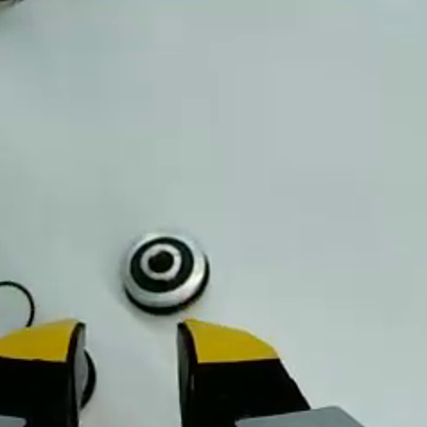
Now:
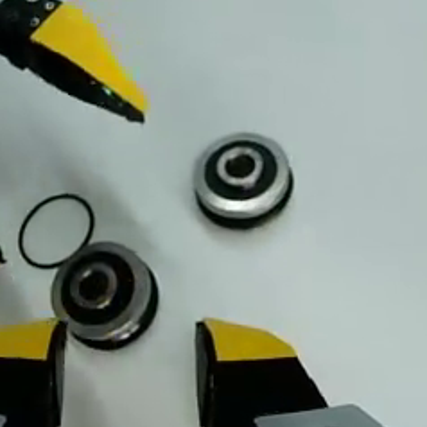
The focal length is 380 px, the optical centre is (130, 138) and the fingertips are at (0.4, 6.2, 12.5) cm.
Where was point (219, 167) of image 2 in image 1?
[143, 263]
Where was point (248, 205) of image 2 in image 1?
[170, 295]
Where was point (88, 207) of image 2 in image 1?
[29, 295]
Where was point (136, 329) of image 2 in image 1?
[81, 403]
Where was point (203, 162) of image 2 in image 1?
[129, 257]
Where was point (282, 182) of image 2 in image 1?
[200, 273]
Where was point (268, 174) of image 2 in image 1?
[186, 268]
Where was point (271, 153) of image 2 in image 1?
[189, 248]
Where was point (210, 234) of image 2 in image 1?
[139, 320]
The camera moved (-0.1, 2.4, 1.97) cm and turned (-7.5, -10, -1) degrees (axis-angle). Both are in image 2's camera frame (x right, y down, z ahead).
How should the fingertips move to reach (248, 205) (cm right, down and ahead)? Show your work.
Match in image 1: (170, 295)
Lens distortion: too large to triangulate
Estimated depth ≈ 14.1 cm
Right of the camera ≈ 4.6 cm
Down from the camera ≈ 2.6 cm
From the fingertips = (right, down, depth) - fingertips = (4.6, 2.6, 14.1) - (0.4, 6.2, 12.5) = (4.2, -3.6, 1.6) cm
If I closed now, would that point be between the fingertips? no
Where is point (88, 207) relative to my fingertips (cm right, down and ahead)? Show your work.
Match in image 1: (29, 295)
Lens distortion: too large to triangulate
Estimated depth ≈ 18.8 cm
Right of the camera = (x - centre x) × depth / focal length = (88 - 130) × 18.8 / 380 = -2.1 cm
Down from the camera = (y - centre y) × depth / focal length = (207 - 138) × 18.8 / 380 = 3.4 cm
From the fingertips = (right, down, depth) - fingertips = (-2.1, 3.4, 18.8) - (0.4, 6.2, 12.5) = (-2.5, -2.8, 6.3) cm
If I closed now, would that point be between the fingertips? no
